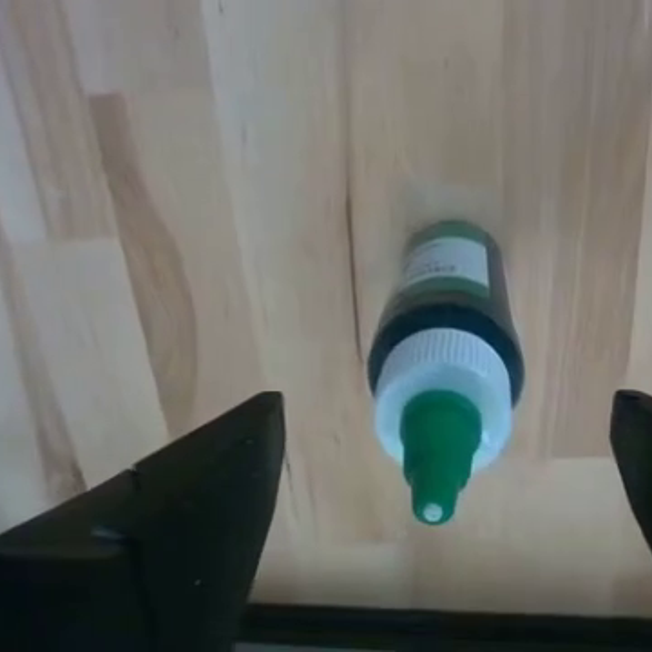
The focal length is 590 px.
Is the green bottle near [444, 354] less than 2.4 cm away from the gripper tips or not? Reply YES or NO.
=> YES.
